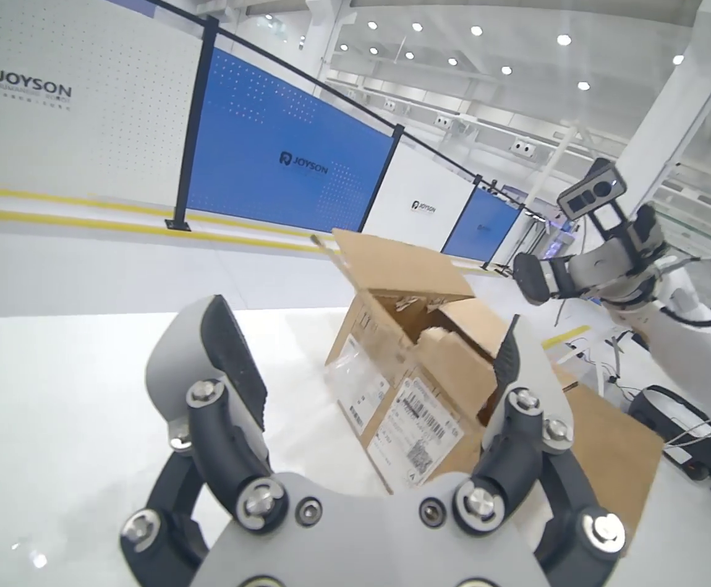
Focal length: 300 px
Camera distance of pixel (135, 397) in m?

0.33

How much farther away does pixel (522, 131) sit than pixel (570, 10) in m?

1.57

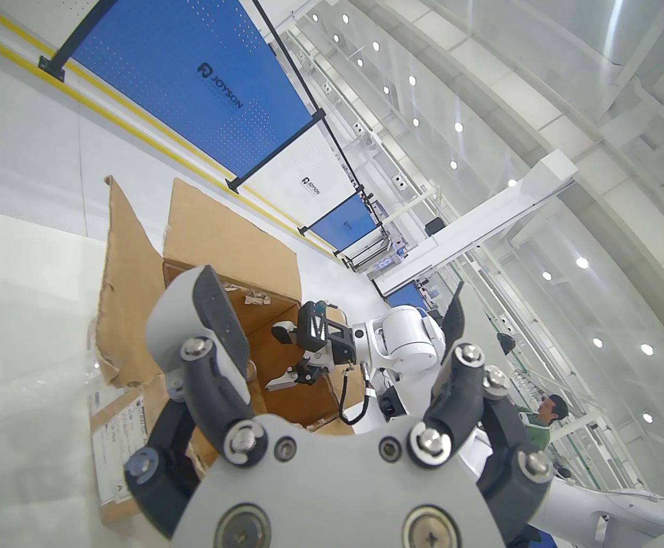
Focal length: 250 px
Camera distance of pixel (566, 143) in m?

4.34

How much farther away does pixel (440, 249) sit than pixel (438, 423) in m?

5.66

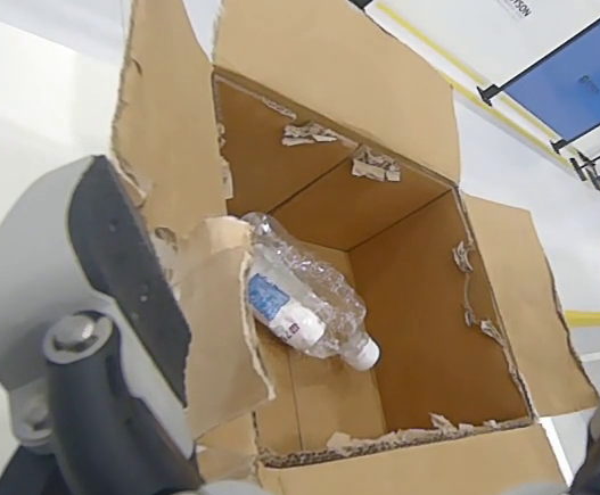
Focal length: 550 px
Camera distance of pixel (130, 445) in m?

0.08

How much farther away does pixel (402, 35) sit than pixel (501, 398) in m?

2.53

